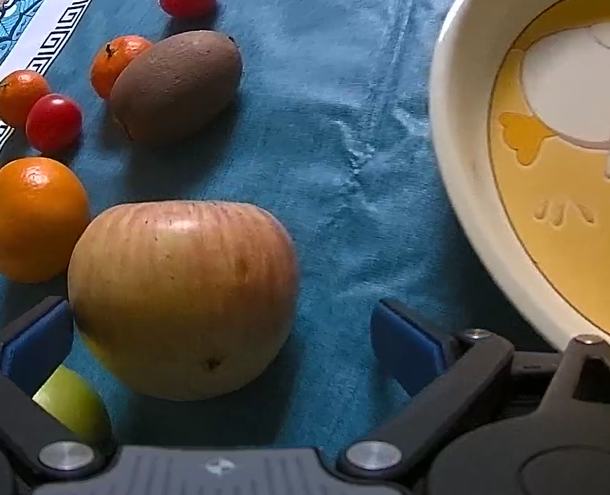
Input: So how far away from us is the spot at pixel [554, 103] in this picture?
Options: 0.109m | 0.179m | 0.295m
Output: 0.179m
Input: For my depth test, please say which of the cream bowl seen at [449, 87] and the large yellow-red apple seen at [183, 297] is the farther object.
Options: the large yellow-red apple | the cream bowl
Output: the cream bowl
Input: What's the distance to the spot at pixel [558, 257] from the camera position?
Options: 0.871m | 0.160m | 0.495m | 0.281m
Output: 0.160m
